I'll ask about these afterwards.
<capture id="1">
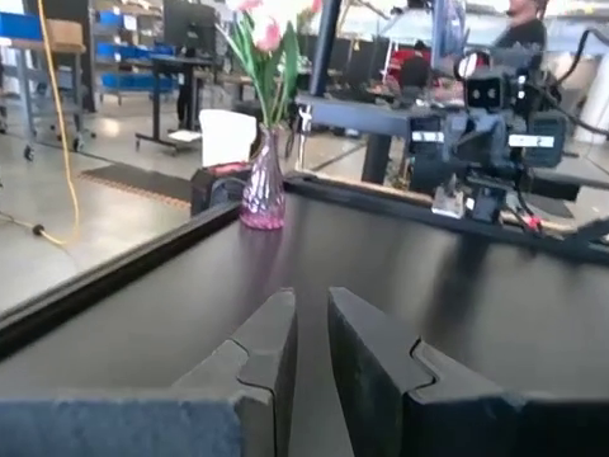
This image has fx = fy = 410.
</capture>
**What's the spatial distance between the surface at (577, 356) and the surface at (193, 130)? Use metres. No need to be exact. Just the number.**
4.86

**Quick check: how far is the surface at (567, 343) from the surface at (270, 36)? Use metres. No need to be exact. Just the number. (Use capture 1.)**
0.46

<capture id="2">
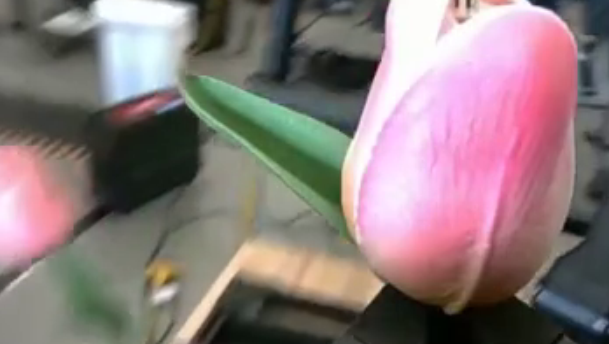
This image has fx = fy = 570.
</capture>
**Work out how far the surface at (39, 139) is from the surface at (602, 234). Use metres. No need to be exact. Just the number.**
2.85

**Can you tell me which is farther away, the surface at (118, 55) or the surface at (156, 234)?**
surface at (118, 55)

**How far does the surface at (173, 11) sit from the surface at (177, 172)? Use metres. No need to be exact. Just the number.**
0.86

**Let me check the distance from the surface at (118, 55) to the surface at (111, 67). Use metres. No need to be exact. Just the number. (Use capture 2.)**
0.08

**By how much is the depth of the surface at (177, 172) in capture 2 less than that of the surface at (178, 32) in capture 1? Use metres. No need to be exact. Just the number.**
1.48

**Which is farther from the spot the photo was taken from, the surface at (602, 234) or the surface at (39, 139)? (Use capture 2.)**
surface at (39, 139)

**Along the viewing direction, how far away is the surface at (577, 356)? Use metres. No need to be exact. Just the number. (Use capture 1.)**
0.41

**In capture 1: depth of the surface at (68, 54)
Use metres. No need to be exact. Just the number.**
4.07

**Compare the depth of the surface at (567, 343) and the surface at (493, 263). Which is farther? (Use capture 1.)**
surface at (493, 263)

